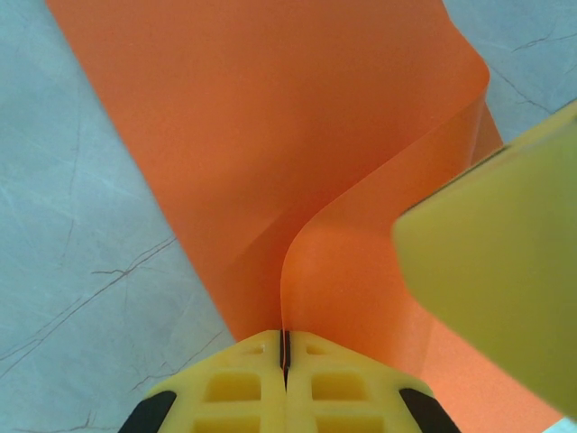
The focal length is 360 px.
**Question:** Between pixel 296,308 and pixel 540,387, which is at greater depth? Reply in plain English.
**Answer:** That would be pixel 296,308.

**Question:** Does pixel 196,177 sit beyond the 20 centimetres mark from the camera?
**Answer:** no

**Question:** distance camera the paper at 270,117
In centimetres, please. Reply in plain English.
**Answer:** 9.2 centimetres from the camera.

**Question:** Along the viewing direction, how far away is pixel 378,329 (centimetres)? Reply in plain English.
**Answer:** 9.8 centimetres or so.

**Question:** camera to pixel 389,154 distance pls
In centimetres, please. Reply in plain English.
**Answer:** Approximately 9.8 centimetres.

